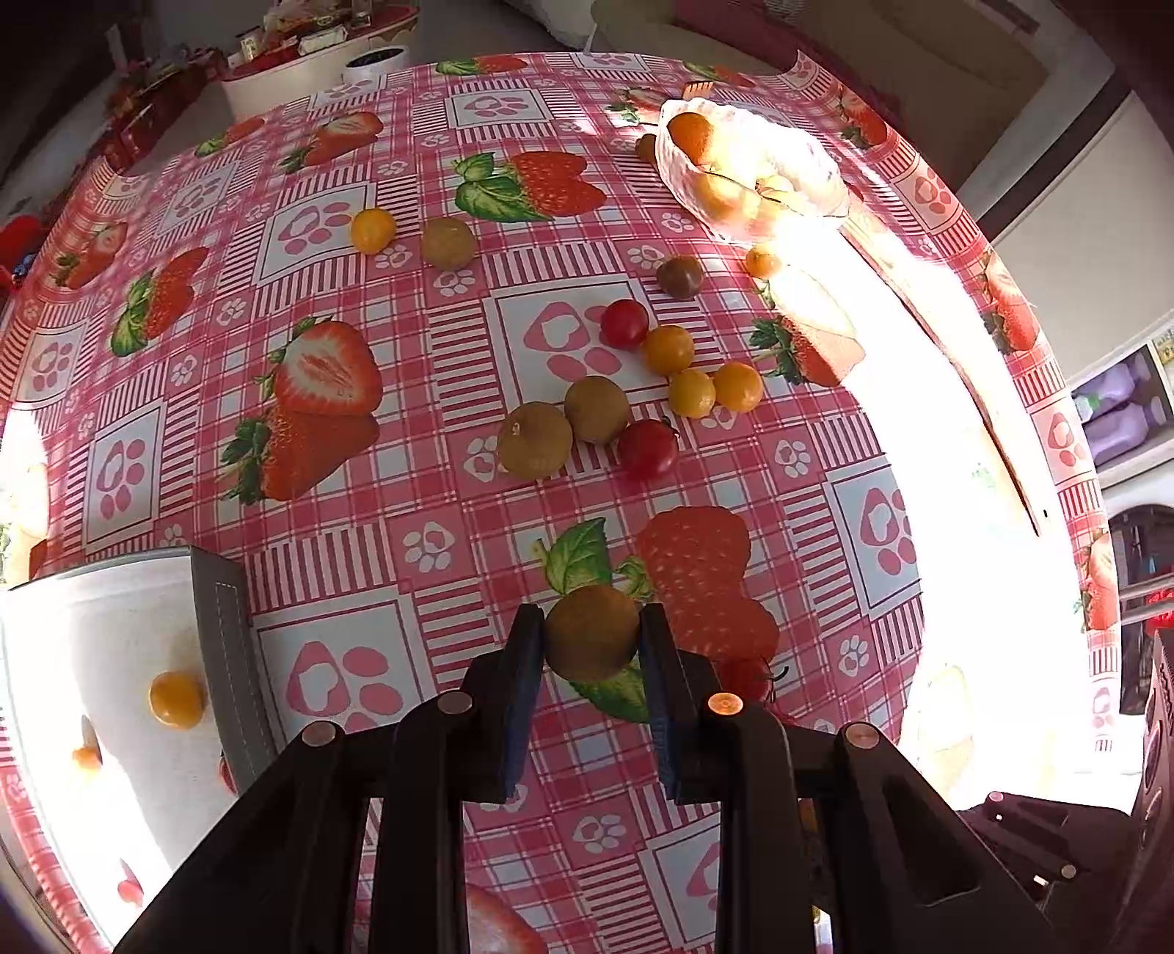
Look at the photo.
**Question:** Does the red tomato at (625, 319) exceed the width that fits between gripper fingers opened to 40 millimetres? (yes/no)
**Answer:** no

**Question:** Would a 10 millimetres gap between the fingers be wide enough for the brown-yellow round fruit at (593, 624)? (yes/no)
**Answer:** no

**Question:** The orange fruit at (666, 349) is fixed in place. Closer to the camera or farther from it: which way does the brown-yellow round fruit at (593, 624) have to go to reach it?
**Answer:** farther

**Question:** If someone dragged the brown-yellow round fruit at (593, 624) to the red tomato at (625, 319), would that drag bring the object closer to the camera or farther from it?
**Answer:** farther

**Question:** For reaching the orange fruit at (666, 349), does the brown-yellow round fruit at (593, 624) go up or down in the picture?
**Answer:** up

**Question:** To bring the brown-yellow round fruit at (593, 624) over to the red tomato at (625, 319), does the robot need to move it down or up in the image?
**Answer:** up

